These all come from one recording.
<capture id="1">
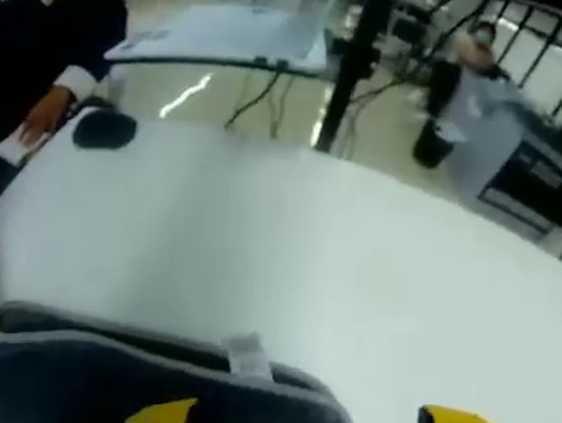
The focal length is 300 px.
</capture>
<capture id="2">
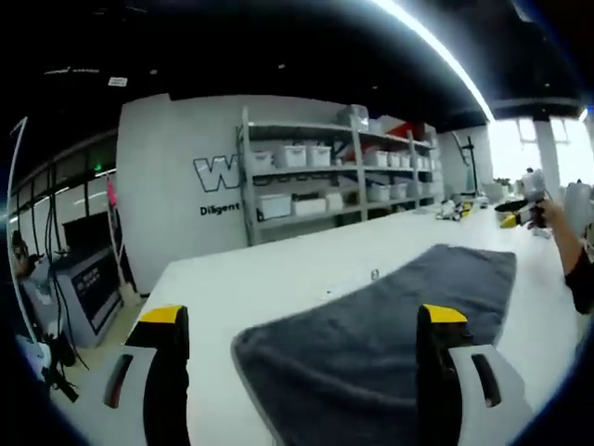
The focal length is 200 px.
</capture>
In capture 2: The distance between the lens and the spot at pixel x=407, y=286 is 38.5 cm.
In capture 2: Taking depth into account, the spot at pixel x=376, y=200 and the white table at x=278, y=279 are 292.8 cm apart.
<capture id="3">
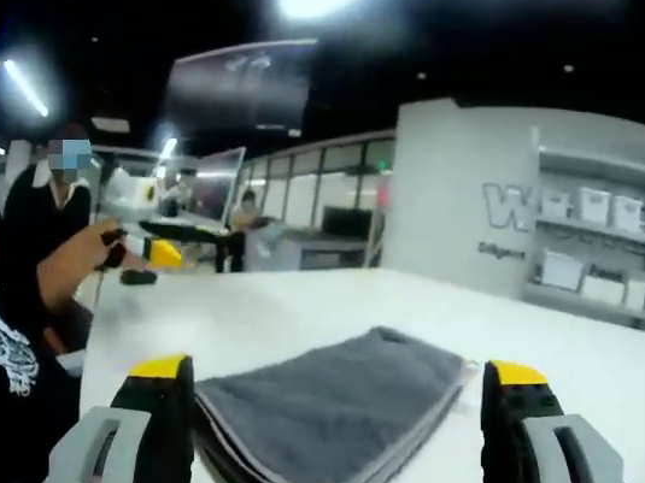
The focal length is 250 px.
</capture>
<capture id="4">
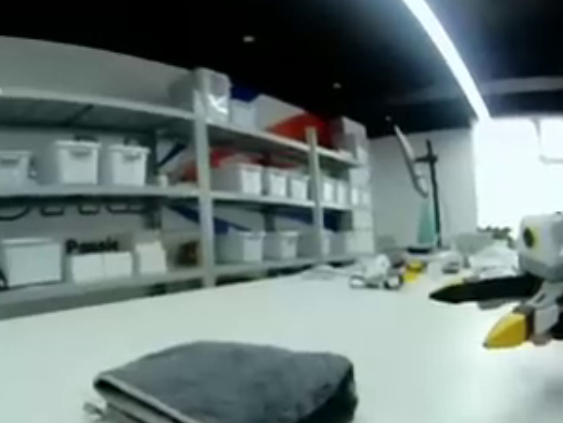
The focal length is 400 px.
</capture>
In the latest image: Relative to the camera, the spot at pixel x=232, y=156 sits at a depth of 394.8 cm.
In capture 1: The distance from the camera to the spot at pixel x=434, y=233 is 36.2 cm.
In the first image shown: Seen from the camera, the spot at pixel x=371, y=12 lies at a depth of 38.4 cm.
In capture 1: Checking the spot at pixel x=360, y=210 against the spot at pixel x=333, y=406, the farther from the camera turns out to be the spot at pixel x=360, y=210.
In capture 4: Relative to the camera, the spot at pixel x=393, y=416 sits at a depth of 32.9 cm.
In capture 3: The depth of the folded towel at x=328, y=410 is 19.3 cm.
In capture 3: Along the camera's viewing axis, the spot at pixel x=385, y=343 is 34.3 cm out.
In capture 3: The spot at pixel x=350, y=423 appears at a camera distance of 17.4 cm.
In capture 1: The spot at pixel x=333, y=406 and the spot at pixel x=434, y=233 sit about 26.7 cm from each other.
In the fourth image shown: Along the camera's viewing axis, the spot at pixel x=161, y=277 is 250.8 cm out.
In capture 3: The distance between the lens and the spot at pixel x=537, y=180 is 142.0 cm.
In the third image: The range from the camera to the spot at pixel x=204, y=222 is 70.6 cm.
